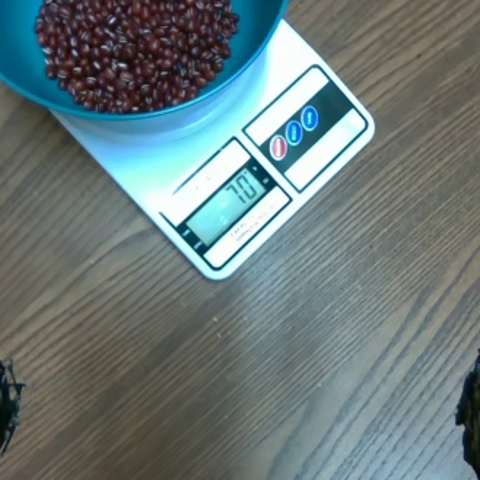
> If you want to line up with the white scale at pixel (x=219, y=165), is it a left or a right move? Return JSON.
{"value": "left"}
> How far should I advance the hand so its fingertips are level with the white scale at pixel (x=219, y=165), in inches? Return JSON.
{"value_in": 8.3}
